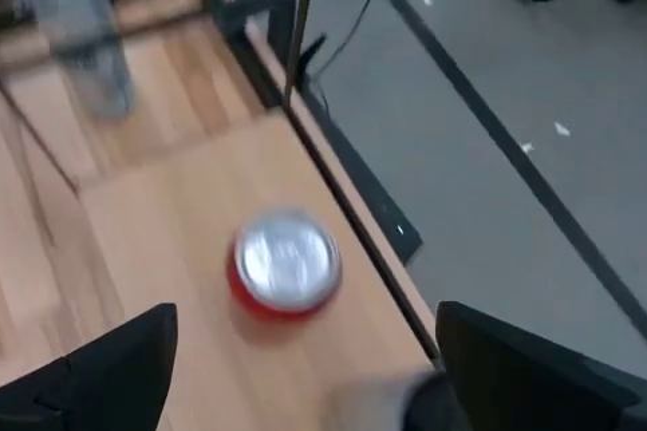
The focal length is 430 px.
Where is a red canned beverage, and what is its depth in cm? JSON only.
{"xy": [284, 268], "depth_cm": 22.9}
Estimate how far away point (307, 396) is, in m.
0.325
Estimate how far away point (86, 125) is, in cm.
43.6
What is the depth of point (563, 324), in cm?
126.6
